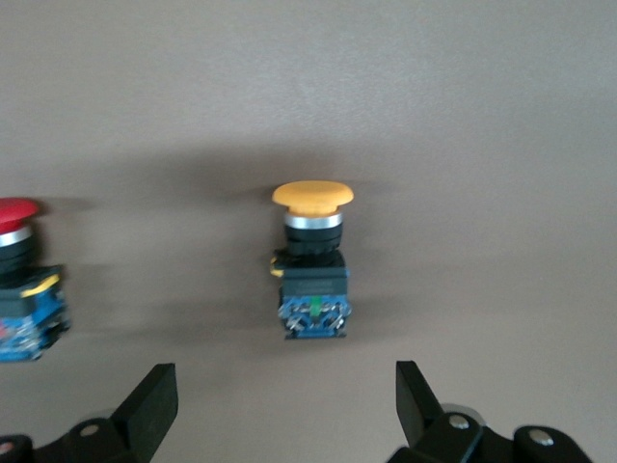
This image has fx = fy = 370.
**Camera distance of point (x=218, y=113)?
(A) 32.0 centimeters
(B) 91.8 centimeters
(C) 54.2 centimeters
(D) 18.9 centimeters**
D

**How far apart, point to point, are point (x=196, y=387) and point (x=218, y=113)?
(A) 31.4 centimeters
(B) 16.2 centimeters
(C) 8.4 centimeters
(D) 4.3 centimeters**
B

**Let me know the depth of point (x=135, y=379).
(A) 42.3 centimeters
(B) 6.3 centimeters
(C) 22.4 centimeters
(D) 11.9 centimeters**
C

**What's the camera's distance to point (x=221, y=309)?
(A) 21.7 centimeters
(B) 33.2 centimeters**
A

